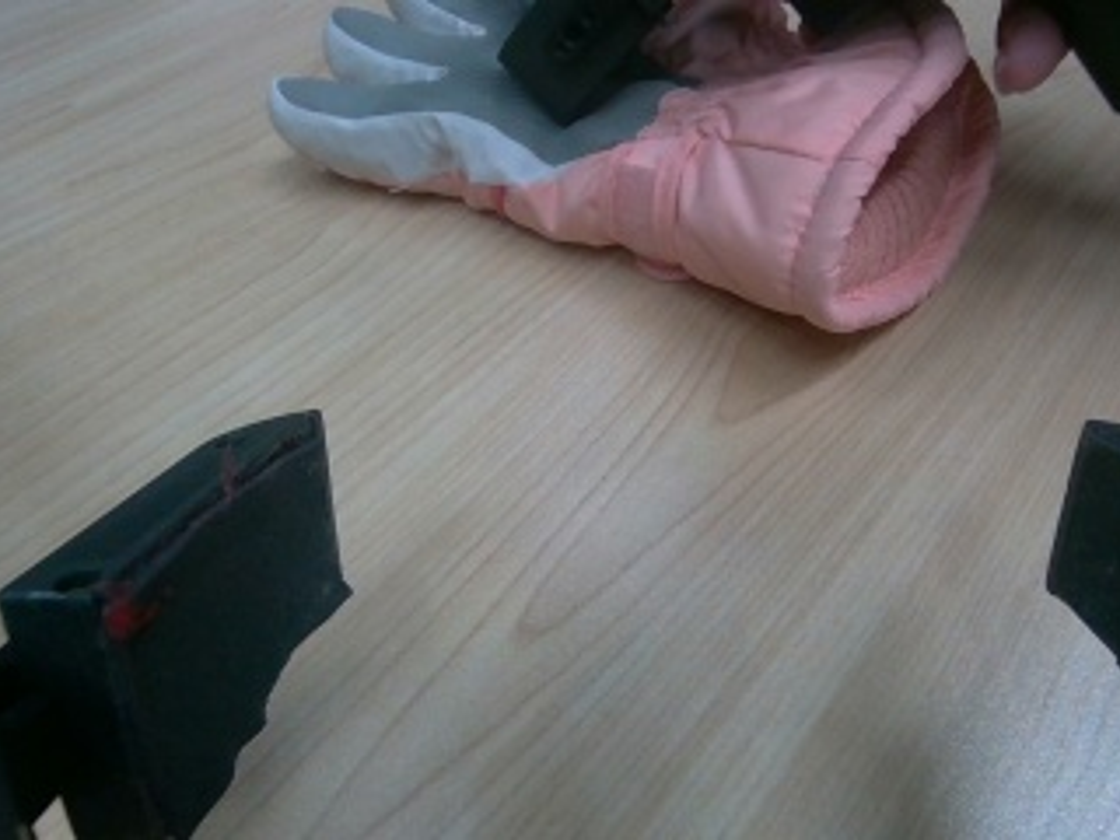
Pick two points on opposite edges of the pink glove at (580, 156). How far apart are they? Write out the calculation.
Physical span ≈ 18.5 cm
Edges: (293, 145), (989, 173)
Apparent span = sqrt((989 - 293)^2 + (173 - 145)^2) = 697 px
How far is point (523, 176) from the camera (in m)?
0.190
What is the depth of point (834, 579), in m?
0.133
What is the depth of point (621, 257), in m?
0.196
